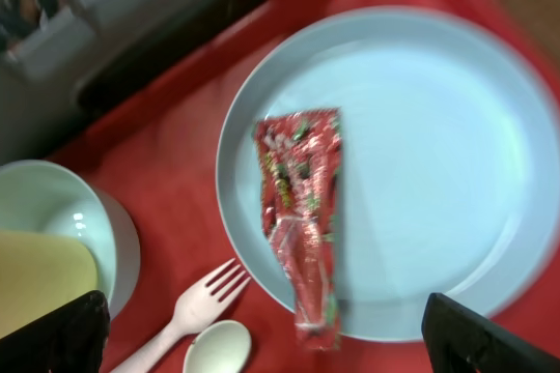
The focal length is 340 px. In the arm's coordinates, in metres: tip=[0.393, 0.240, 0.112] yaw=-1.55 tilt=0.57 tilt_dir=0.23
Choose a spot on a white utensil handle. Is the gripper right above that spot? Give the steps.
White utensil handle: pixel (147, 355)
Going straight down, the gripper lands at: (287, 270)
Error right in the image: about -0.090 m
Error up in the image: about -0.058 m
Image right, in the arm's axes = (cos(yaw), sin(yaw)) = (cos(-1.55), sin(-1.55)) = (0.021, -1.000)
Image up, in the arm's axes = (-sin(yaw), cos(yaw)) = (1.000, 0.021)
Move = error right * image right + error up * image up = -0.090 * (0.021, -1.000) + (-0.058) * (1.000, 0.021) = (-0.060, 0.089) m
Goal = tip + move = (0.393, 0.240) + (-0.060, 0.089) = (0.333, 0.329) m
Distance to move = sqrt((-0.060)^2 + 0.089^2) = 0.107 m
Lined up (within 0.02 m)? 0.107 >= 0.02, so no
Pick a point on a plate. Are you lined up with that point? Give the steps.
Plate: pixel (453, 185)
Going straight down, the gripper lands at: (287, 270)
Error right in the image: about 0.096 m
Error up in the image: about 0.047 m
Image right, in the arm's axes = (cos(yaw), sin(yaw)) = (cos(-1.55), sin(-1.55)) = (0.021, -1.000)
Image up, in the arm's axes = (-sin(yaw), cos(yaw)) = (1.000, 0.021)
Move = error right * image right + error up * image up = 0.096 * (0.021, -1.000) + 0.047 * (1.000, 0.021) = (0.049, -0.095) m
Goal = tip + move = (0.393, 0.240) + (0.049, -0.095) = (0.442, 0.145) m
Distance to move = sqrt(0.049^2 + (-0.095)^2) = 0.107 m
Lined up (within 0.02 m)? 0.107 >= 0.02, so no
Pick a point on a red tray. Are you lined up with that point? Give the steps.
Red tray: pixel (142, 153)
Going straight down, the gripper lands at: (287, 270)
Error right in the image: about -0.103 m
Error up in the image: about 0.074 m
Image right, in the arm's axes = (cos(yaw), sin(yaw)) = (cos(-1.55), sin(-1.55)) = (0.021, -1.000)
Image up, in the arm's axes = (-sin(yaw), cos(yaw)) = (1.000, 0.021)
Move = error right * image right + error up * image up = -0.103 * (0.021, -1.000) + 0.074 * (1.000, 0.021) = (0.072, 0.105) m
Goal = tip + move = (0.393, 0.240) + (0.072, 0.105) = (0.465, 0.345) m
Distance to move = sqrt(0.072^2 + 0.105^2) = 0.127 m
Lined up (within 0.02 m)? 0.127 >= 0.02, so no
